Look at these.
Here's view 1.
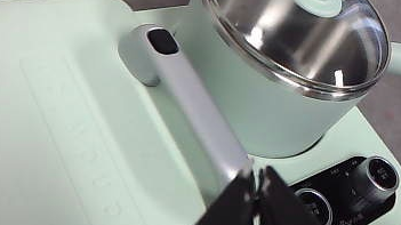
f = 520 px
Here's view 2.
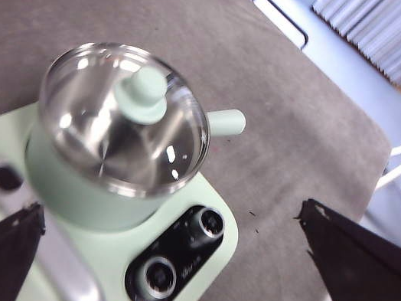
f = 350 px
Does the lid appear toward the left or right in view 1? Right
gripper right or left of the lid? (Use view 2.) Right
